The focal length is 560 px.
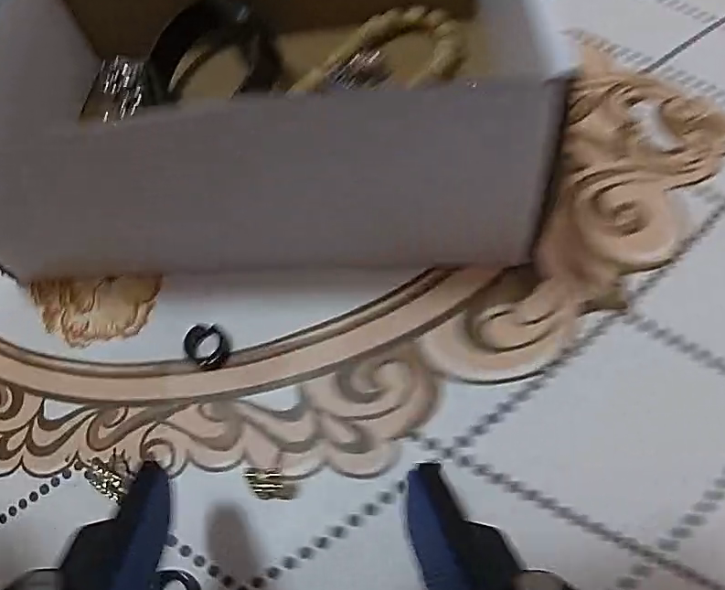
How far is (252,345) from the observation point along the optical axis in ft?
0.509

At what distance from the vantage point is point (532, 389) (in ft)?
0.462

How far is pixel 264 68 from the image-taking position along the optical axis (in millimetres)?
182

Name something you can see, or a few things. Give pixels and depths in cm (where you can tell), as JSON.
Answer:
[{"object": "wooden bead bracelet", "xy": [411, 45]}, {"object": "black bracelet", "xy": [215, 45]}, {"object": "patterned table", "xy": [704, 406], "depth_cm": 13.2}, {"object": "white cardboard box", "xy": [256, 187], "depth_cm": 12.8}, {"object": "silver chain", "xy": [116, 81]}]

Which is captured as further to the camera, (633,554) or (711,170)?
(711,170)

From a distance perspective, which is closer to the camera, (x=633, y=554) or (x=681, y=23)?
(x=633, y=554)

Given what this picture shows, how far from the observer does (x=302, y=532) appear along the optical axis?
130 millimetres

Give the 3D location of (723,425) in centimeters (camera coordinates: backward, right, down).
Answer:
(-12.9, 10.0, 3.3)

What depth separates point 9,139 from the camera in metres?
0.165

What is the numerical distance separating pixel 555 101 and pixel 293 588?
12.4 cm

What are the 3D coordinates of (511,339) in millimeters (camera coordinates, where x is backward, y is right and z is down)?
(-147, 40, 12)

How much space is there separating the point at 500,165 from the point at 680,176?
0.091 m

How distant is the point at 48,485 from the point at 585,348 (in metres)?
0.159

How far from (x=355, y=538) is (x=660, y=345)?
97 mm

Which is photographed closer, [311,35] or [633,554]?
[633,554]

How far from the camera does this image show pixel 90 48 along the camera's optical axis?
211 mm

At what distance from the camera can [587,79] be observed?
0.187m

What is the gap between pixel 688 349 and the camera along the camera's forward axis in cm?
13.9
